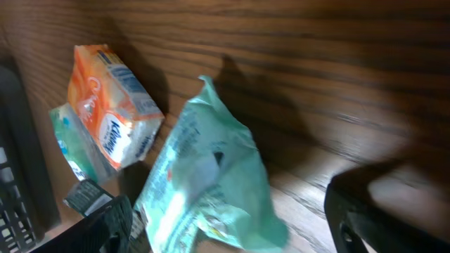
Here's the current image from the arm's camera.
Would sliding the teal packet at x=204, y=201 a little leftward in the image bring it nearer to the orange tissue pack?

yes

Tallying items from right to left across the image, does the teal packet at x=204, y=201 get tallied before the orange tissue pack?

yes

